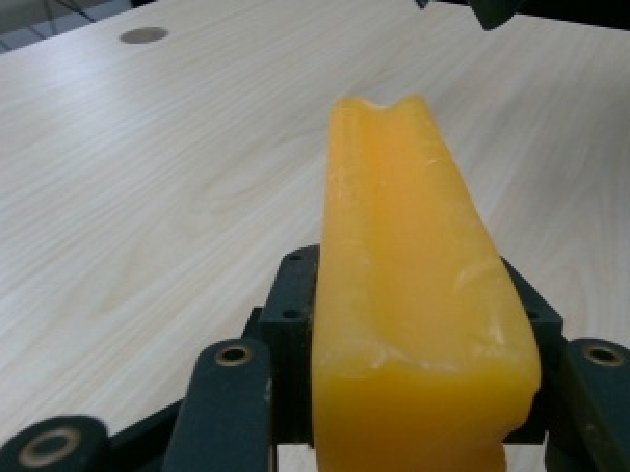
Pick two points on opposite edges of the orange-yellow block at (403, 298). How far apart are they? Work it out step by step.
Physical size ~ 3.3 cm
Endpoints: (317, 298), (518, 298)
Size in pixels = 518 - 317 = 201 px
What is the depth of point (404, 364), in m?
0.06
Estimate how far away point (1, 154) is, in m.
0.31
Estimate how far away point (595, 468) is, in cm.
6.4
